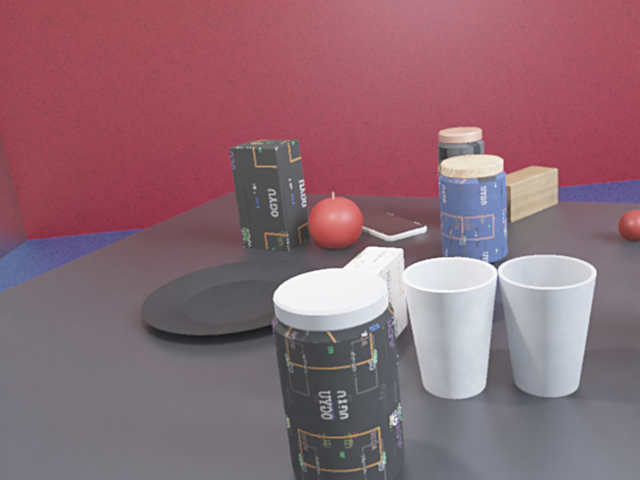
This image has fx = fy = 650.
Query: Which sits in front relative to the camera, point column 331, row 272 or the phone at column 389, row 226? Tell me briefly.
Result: Point column 331, row 272 is the nearer one.
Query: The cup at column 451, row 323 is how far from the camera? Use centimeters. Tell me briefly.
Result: 54.0 cm or so.
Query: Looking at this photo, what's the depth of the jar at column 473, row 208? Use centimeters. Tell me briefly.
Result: I'd say 83.5 cm.
